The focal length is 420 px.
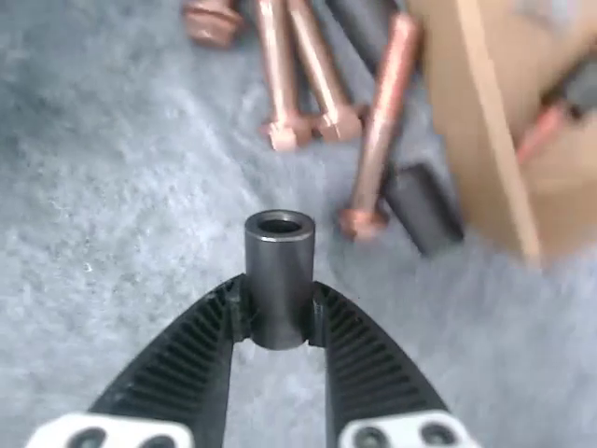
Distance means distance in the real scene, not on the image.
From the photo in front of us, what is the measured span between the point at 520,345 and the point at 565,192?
68mm

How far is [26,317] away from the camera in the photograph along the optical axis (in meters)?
0.156

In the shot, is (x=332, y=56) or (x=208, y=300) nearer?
(x=208, y=300)

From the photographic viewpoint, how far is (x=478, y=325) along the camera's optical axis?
17.9 centimetres

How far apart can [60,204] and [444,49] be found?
13.8 cm

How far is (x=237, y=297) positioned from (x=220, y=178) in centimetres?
5.4

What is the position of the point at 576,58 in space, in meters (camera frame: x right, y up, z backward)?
(0.102, 0.063, -0.158)

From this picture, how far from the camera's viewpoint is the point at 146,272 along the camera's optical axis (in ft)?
0.516

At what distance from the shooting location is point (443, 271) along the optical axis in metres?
0.172

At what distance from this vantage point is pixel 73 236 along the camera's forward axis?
0.498ft

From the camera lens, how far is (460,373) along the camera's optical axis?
182mm

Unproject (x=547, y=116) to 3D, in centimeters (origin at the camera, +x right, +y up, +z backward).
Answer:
(8.6, 3.9, -15.1)

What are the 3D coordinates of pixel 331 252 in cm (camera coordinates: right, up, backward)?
(1.0, -1.1, -16.4)

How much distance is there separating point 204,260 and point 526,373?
148 mm

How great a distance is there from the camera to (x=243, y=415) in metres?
0.174

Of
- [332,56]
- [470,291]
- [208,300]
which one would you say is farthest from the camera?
[470,291]

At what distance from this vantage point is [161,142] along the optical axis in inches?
5.85

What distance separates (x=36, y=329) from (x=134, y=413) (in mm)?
104

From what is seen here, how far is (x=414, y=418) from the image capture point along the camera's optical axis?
0.078 metres

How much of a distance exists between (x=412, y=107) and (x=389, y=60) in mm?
28

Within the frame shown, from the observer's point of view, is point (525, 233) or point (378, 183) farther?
point (378, 183)

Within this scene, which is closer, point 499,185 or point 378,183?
point 499,185

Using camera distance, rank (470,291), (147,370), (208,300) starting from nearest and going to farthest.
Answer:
(147,370) < (208,300) < (470,291)
